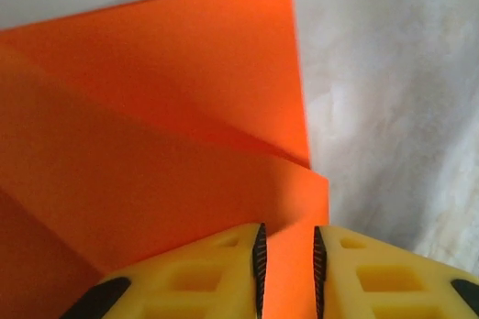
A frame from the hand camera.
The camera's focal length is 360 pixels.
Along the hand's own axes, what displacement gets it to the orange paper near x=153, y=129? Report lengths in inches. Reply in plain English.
It's 1.1 inches left, 1.4 inches up and 0.2 inches back.
